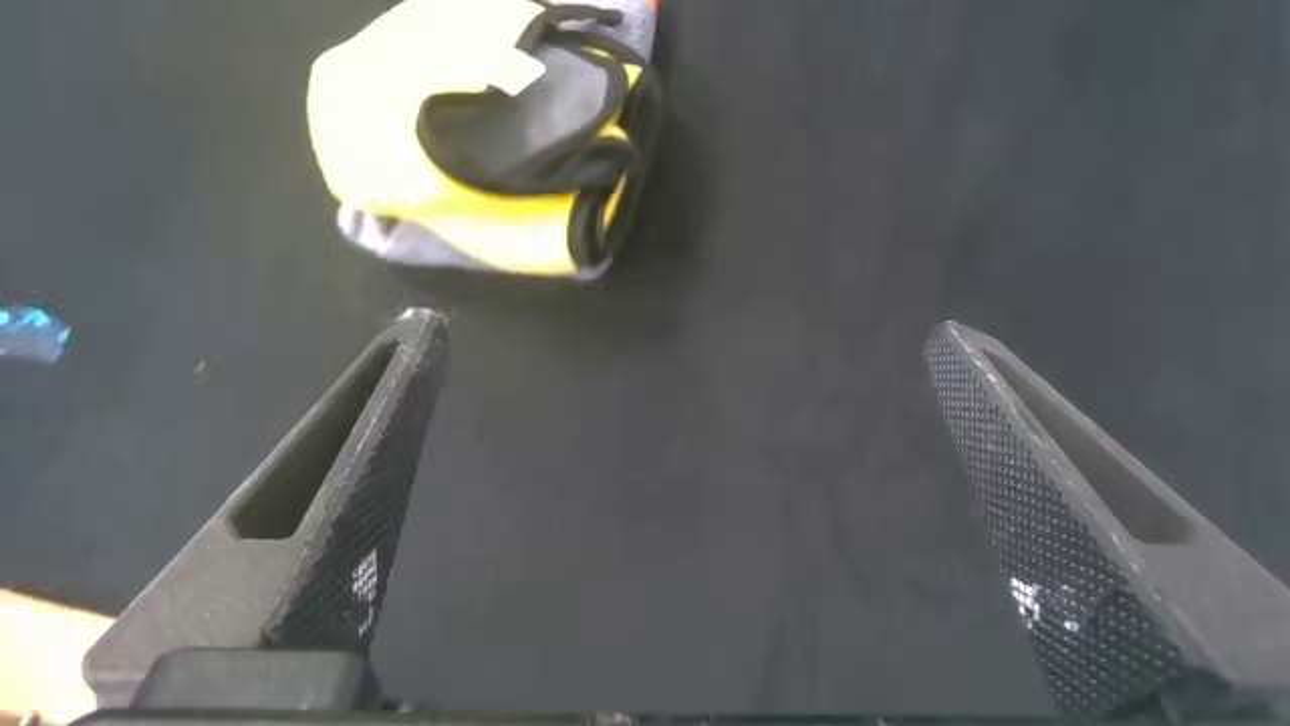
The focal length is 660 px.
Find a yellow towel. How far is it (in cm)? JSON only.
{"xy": [436, 172], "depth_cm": 29.9}
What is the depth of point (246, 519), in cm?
8.4
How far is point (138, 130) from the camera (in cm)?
47.4
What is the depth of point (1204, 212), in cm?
36.4
